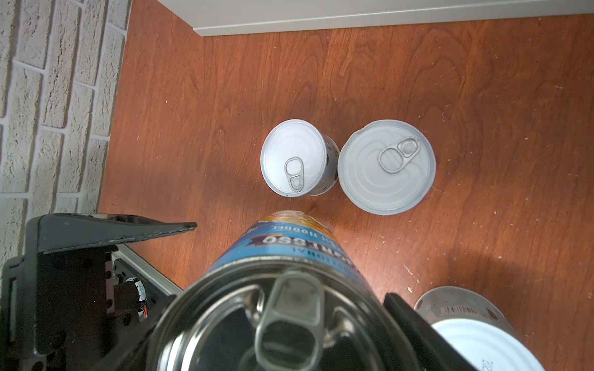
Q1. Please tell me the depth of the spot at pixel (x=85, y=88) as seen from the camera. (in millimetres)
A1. 507 millimetres

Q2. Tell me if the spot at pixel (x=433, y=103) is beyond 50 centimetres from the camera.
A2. No

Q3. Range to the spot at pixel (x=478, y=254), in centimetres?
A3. 21.7 centimetres

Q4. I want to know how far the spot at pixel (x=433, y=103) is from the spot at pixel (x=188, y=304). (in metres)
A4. 0.261 metres

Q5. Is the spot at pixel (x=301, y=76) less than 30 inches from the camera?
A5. Yes

